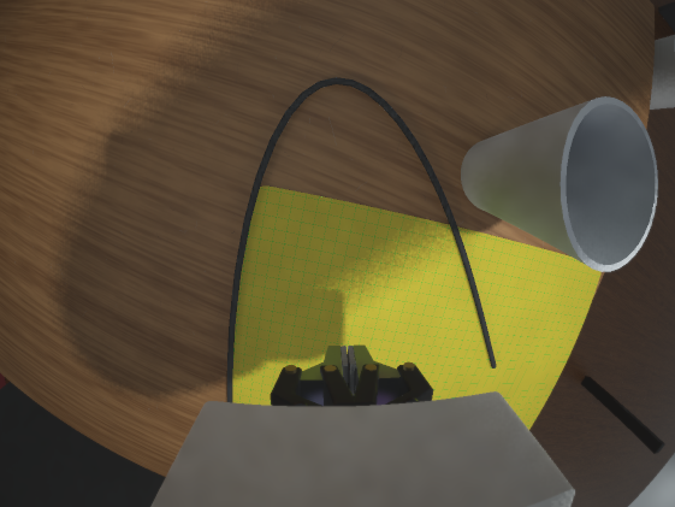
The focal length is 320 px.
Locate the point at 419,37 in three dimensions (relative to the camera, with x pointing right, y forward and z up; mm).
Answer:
(57, 181, 146)

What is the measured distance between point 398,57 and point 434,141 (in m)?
0.06

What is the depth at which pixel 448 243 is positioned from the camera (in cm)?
21.6

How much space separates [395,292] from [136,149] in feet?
0.69

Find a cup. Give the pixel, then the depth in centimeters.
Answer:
[593,183], 13.8 centimeters

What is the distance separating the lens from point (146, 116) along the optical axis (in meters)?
0.18

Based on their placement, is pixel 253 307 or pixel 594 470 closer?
pixel 253 307

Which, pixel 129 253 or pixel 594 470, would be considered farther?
pixel 594 470

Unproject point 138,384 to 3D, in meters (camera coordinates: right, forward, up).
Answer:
(-0.177, 0.235, -0.119)

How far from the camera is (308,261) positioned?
0.21 metres

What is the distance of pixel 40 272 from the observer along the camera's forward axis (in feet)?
0.67

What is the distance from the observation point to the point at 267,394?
0.784 feet

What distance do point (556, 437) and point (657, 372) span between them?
0.86 metres

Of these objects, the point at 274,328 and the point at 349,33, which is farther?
the point at 274,328

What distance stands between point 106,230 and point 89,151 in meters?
0.06

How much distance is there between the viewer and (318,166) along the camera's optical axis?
200 millimetres

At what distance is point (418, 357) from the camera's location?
9.34 inches

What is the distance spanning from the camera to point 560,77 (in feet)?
0.62
